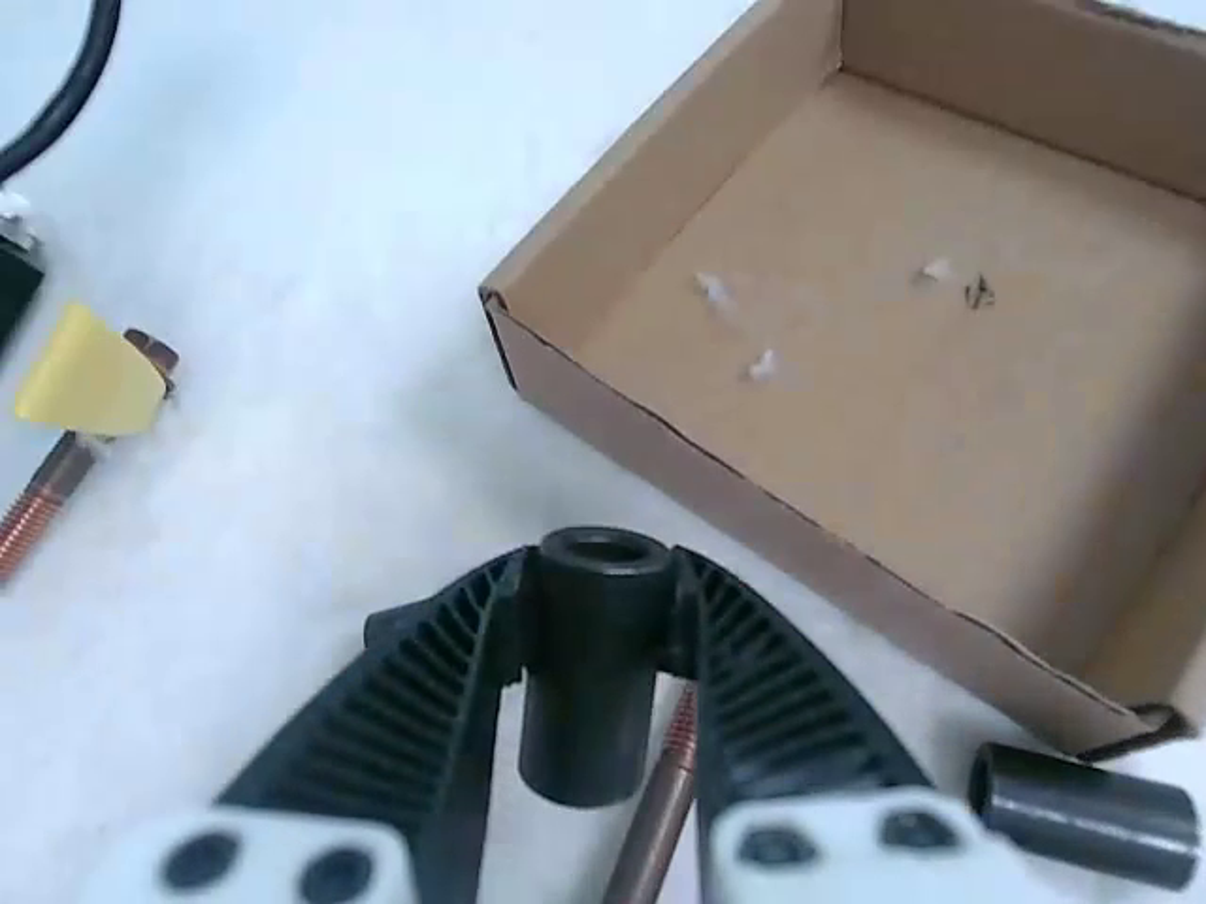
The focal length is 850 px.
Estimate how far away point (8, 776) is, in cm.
18.7
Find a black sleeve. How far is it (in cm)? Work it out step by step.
Position in the image: (588, 677)
Edge pixels: (594, 806), (607, 527)
Size in the image = sqrt((607 - 594)^2 + (806 - 527)^2) = 279 px
Physical size: about 4.0 cm
Depth = focal length * physical size / size in the image = 850 * 4.0 / 279 = 12.2 cm
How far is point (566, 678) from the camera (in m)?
0.119
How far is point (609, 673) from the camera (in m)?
0.118
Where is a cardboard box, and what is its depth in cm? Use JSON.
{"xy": [790, 522], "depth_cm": 16.4}
